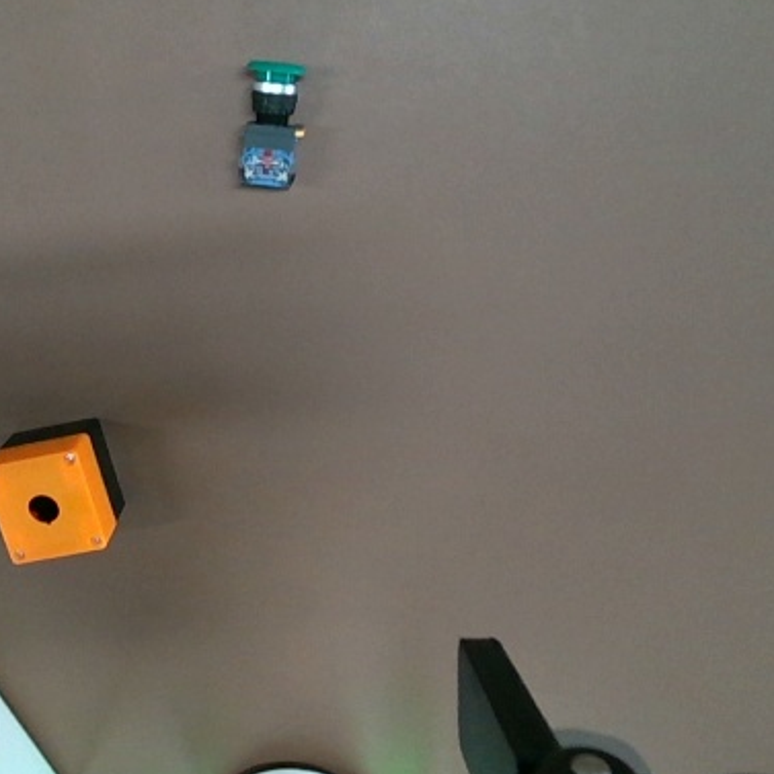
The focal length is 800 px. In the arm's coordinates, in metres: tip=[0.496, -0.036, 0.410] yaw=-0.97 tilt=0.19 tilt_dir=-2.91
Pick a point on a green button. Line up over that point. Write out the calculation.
Green button: at (276, 126)
Going straight down, the gripper lands at: (296, 279)
Error right in the picture ≈ -0.012 m
Error up in the picture ≈ 0.104 m
Picture right, in the arm's axes = (cos(yaw), sin(yaw)) = (cos(-0.97), sin(-0.97)) = (0.565, -0.825)
Picture up, in the arm's axes = (-sin(yaw), cos(yaw)) = (0.825, 0.565)
Move = error right · picture right + error up · picture up = -0.012 · (0.565, -0.825) + 0.104 · (0.825, 0.565) = (0.079, 0.069) m
Target = tip + move = (0.496, -0.036) + (0.079, 0.069) = (0.575, 0.033) m
Length of the move = √(0.079² + 0.069²) = 0.105 m
Lined up already (within 0.02 m)? 0.105 ≥ 0.02, so no
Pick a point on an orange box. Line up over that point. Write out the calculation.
Orange box: at (46, 493)
Going straight down, the gripper lands at: (296, 279)
Error right in the picture ≈ -0.173 m
Error up in the picture ≈ -0.138 m
Picture right, in the arm's axes = (cos(yaw), sin(yaw)) = (cos(-0.97), sin(-0.97)) = (0.565, -0.825)
Picture up, in the arm's axes = (-sin(yaw), cos(yaw)) = (0.825, 0.565)
Move = error right · picture right + error up · picture up = -0.173 · (0.565, -0.825) + (-0.138) · (0.825, 0.565) = (-0.212, 0.065) m
Target = tip + move = (0.496, -0.036) + (-0.212, 0.065) = (0.284, 0.029) m
Length of the move = √((-0.212)² + 0.065²) = 0.222 m
Lined up already (within 0.02 m)? 0.222 ≥ 0.02, so no
